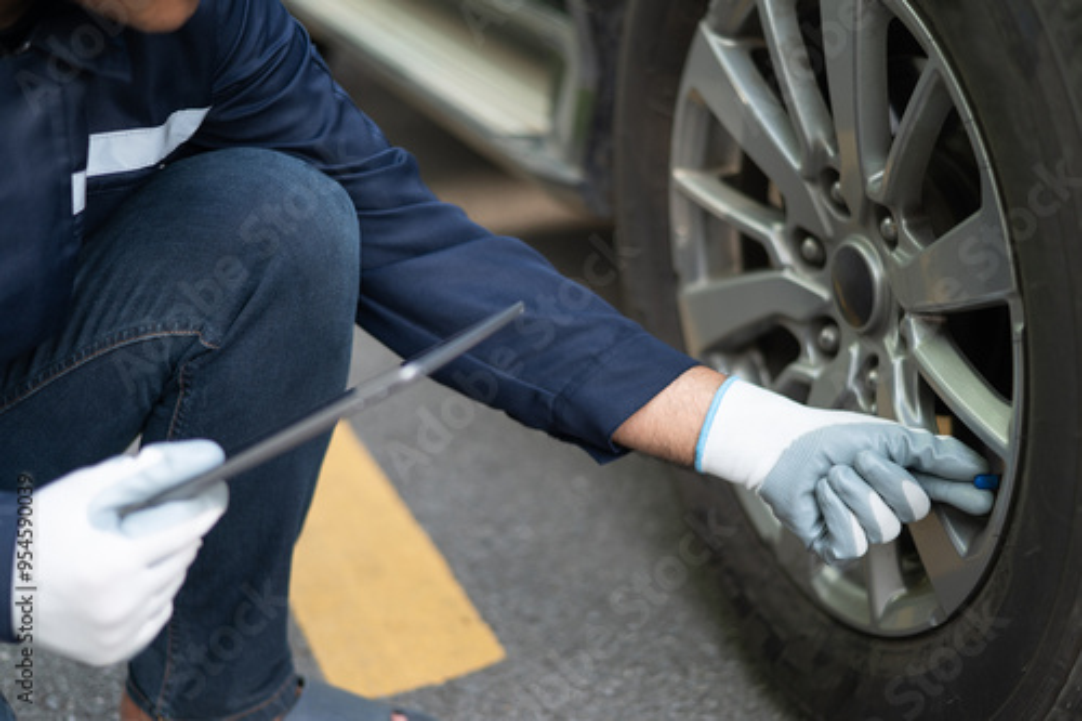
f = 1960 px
Let me know the depth of the hubcap center.
A) 555cm
B) 269cm
C) 1141cm
D) 131cm
=> D
Depth to the spot at (x=310, y=336), please.
A) 70cm
B) 229cm
C) 126cm
=> C
From the camera, how far is the wheel spoke seen at (x=749, y=118)?
A) 973cm
B) 509cm
C) 266cm
D) 139cm
=> D
What's the depth of the white work glove seen at (x=834, y=468) in this frame?
A) 271cm
B) 1294cm
C) 124cm
D) 592cm
=> C
I'd like the distance from the camera to the spot at (x=925, y=278).
A) 261cm
B) 544cm
C) 125cm
=> C
Please compute the straight-line distance between the wheel spoke seen at (x=749, y=118) and the hubcap center seen at (x=858, y=284).
A) 11cm
B) 7cm
C) 16cm
D) 24cm
=> C
Checking: how far is the spot at (x=985, y=559) from my camera right now?
A) 122cm
B) 83cm
C) 39cm
D) 57cm
=> A
Report the depth value at the spot at (x=185, y=325).
A) 72cm
B) 123cm
=> B
